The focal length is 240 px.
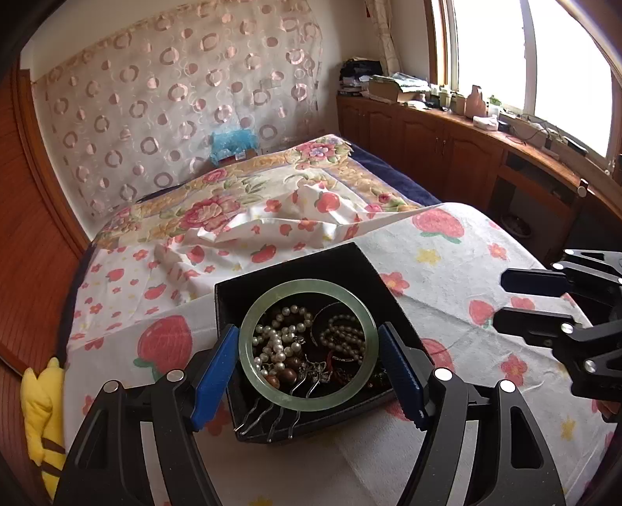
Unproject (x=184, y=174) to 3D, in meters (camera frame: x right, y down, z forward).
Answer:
(-1.010, -0.645, 1.678)

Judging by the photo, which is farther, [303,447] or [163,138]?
[163,138]

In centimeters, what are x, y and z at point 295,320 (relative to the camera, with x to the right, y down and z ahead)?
(-1.3, 5.9, 20.7)

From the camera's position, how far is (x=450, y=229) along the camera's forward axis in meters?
0.30

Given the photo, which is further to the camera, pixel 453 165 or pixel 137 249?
pixel 453 165

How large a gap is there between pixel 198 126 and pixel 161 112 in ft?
1.10

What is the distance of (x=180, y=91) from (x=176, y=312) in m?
1.80

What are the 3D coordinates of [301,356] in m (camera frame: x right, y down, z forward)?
(-0.007, 0.082, 0.179)

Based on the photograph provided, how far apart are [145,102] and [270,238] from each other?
1578mm

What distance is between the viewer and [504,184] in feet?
3.24

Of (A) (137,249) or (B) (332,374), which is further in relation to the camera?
(A) (137,249)

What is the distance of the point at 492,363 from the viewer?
159 millimetres

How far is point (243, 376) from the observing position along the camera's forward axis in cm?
15.6

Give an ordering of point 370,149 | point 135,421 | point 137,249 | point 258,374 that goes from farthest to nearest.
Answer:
point 370,149 > point 137,249 > point 258,374 > point 135,421

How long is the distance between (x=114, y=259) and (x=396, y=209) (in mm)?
1081

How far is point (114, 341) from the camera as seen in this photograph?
0.685 feet

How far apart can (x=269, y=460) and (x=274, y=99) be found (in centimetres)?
205.4

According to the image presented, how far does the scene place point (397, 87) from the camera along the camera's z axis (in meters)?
1.22

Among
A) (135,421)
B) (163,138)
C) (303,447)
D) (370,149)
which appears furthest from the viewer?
(370,149)

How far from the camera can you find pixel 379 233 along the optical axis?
30.1 cm

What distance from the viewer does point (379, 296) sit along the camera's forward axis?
0.18 metres

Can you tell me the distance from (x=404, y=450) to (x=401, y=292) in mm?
154

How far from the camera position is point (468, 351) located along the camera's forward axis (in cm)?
17.4
